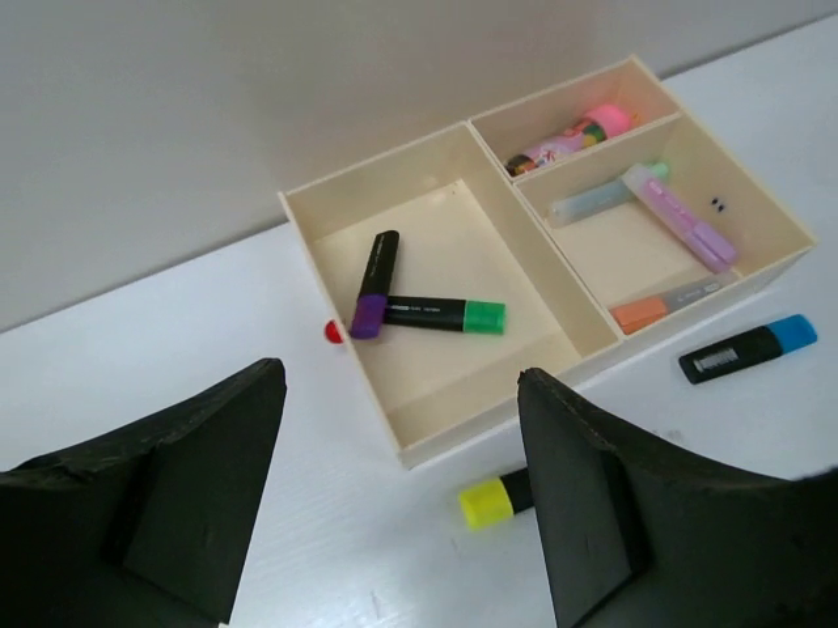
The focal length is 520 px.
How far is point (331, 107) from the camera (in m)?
0.392
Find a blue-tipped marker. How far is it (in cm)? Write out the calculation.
Pixel: (746, 351)
Opposite edges: (684, 371), (813, 326)
Size in pixels = √((813 − 684)² + (371 − 326)²) = 137 px
Actual size ≈ 10.9 cm
Distance = focal length × actual size ÷ size in pixels = 520 × 10.9 ÷ 137 = 41.4 cm
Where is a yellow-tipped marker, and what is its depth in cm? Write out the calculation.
Pixel: (498, 495)
Opposite edges: (491, 479), (505, 520)
Size in pixels = √((505 − 491)² + (520 − 479)²) = 43 px
Actual size ≈ 2.8 cm
Distance = focal length × actual size ÷ size in pixels = 520 × 2.8 ÷ 43 = 33.9 cm
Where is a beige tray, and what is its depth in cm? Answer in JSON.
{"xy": [432, 438], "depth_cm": 32.3}
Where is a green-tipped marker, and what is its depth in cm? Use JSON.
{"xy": [439, 314], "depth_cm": 41.0}
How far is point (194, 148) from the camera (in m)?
0.371
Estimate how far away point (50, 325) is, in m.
0.440
